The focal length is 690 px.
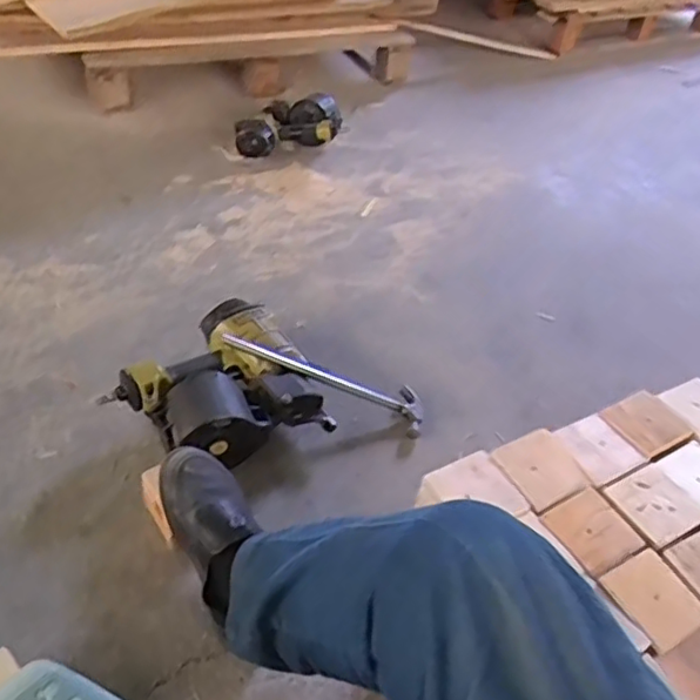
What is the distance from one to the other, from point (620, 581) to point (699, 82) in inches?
86.67

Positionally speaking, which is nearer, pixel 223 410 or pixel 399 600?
pixel 399 600

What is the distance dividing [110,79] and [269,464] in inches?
53.29

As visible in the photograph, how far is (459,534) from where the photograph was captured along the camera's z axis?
1.716ft

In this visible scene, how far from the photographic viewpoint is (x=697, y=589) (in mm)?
751

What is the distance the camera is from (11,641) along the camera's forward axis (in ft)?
2.865

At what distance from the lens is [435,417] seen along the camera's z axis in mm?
1254

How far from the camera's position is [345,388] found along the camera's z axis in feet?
3.808

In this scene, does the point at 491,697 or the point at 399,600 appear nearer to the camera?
the point at 491,697

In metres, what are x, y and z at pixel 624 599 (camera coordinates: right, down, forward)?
(0.293, 0.267, 0.737)

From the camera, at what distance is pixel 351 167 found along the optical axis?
1.829 metres

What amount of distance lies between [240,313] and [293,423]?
0.227 m

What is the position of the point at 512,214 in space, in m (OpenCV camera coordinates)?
(0.411, -0.343, 1.742)

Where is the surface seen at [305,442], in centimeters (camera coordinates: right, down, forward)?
(-7.2, 15.1, 112.8)

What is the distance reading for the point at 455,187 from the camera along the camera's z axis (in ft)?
6.148

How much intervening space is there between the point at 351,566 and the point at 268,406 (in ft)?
1.644

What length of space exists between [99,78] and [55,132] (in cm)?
22.0

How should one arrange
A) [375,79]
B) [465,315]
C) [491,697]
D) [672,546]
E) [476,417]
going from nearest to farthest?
[491,697] < [672,546] < [476,417] < [465,315] < [375,79]

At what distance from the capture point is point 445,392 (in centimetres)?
126.6

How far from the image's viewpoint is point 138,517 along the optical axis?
1.009 m

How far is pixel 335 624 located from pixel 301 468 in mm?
498

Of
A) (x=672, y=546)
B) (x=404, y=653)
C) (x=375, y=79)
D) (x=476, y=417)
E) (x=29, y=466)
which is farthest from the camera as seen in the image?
(x=375, y=79)

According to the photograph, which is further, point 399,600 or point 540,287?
point 540,287
